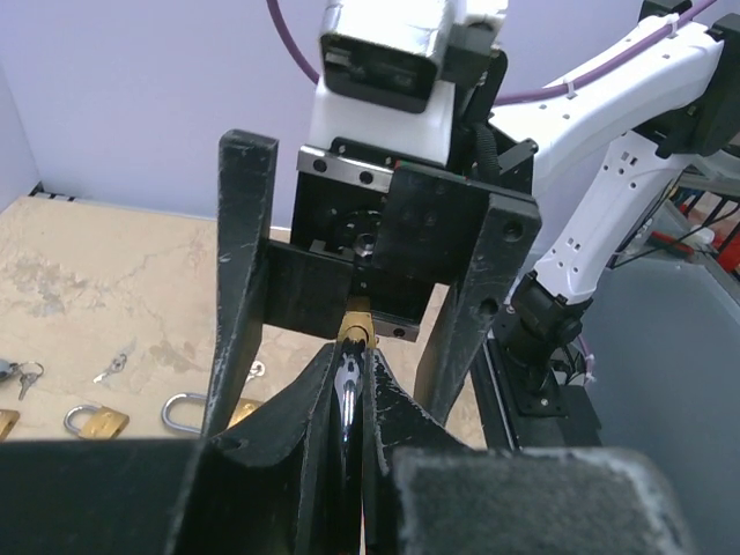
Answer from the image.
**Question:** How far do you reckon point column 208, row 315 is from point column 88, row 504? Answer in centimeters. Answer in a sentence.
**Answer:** A straight line from point column 208, row 315 to point column 88, row 504 would be 61.2 cm long.

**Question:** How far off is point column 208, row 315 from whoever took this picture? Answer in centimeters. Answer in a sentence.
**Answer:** Looking through the camera, point column 208, row 315 is about 60.7 cm away.

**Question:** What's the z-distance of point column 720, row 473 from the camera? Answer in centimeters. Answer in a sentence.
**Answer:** The estimated depth of point column 720, row 473 from the camera is 55.5 cm.

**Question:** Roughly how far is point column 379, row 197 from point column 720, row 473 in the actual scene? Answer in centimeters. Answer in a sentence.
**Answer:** The straight-line distance between point column 379, row 197 and point column 720, row 473 is 62.0 cm.

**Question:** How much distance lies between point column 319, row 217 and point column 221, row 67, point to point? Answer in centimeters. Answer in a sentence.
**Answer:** Point column 319, row 217 and point column 221, row 67 sit about 56.5 cm from each other.

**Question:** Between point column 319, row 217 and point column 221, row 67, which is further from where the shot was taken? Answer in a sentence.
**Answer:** Of point column 221, row 67 and point column 319, row 217, the more distant from the viewpoint is point column 221, row 67.

